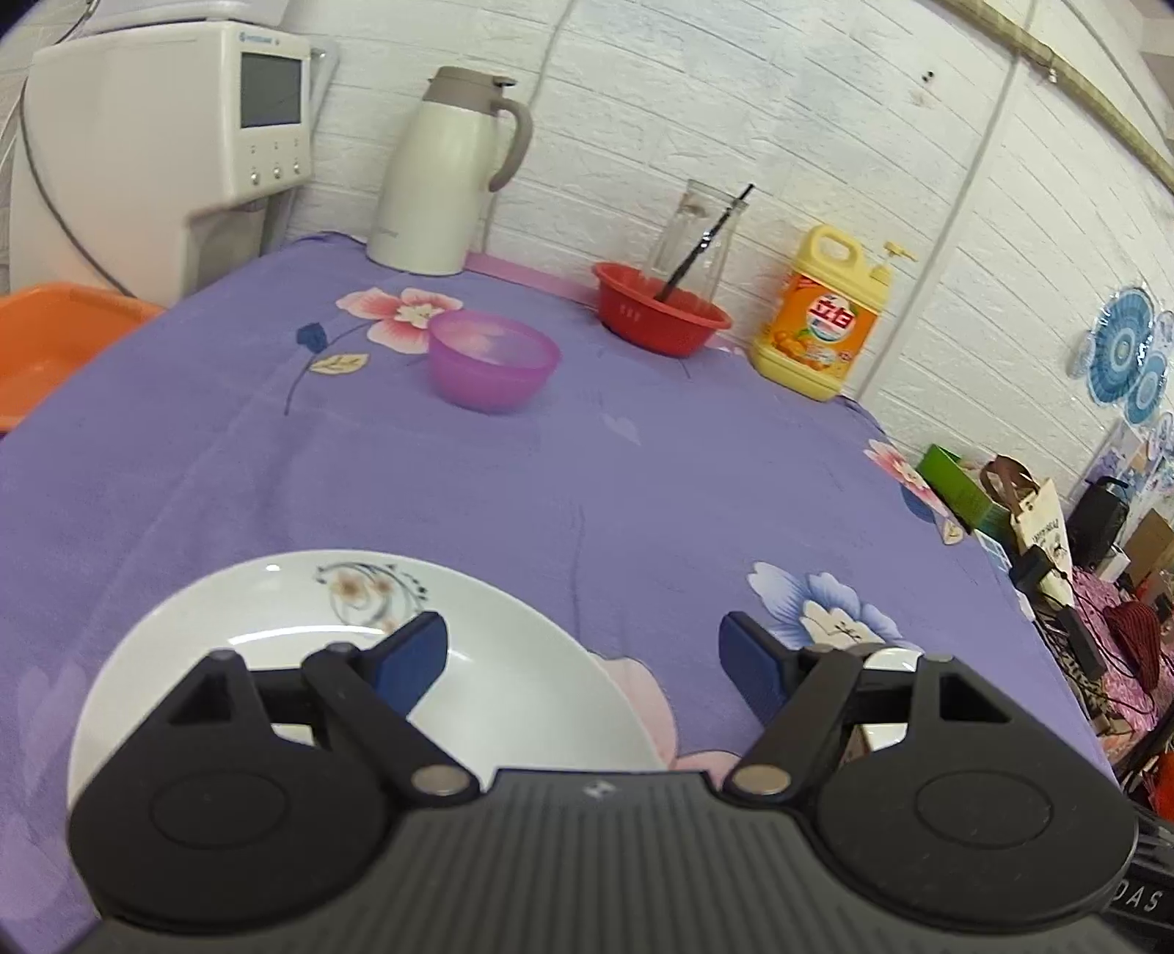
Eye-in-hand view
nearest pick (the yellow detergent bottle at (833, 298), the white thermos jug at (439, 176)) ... the white thermos jug
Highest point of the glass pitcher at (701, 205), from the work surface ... 18.8 centimetres
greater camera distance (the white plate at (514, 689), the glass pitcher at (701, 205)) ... the glass pitcher
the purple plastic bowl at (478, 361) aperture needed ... 8.2 centimetres
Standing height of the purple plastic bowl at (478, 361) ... 4.3 centimetres
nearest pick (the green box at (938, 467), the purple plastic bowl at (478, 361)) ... the purple plastic bowl
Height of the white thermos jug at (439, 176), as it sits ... 23.1 centimetres
